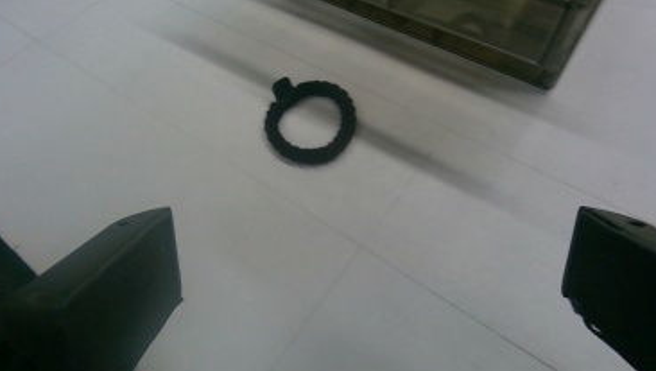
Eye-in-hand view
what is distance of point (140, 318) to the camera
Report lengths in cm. approx. 7.3 centimeters
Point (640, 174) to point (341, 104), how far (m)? approx. 0.170 meters
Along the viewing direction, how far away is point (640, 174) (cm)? approx. 20.6 centimeters
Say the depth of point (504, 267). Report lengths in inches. approx. 7.3 inches
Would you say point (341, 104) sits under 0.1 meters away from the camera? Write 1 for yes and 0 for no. 0
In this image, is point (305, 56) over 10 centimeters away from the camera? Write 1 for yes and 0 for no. 1
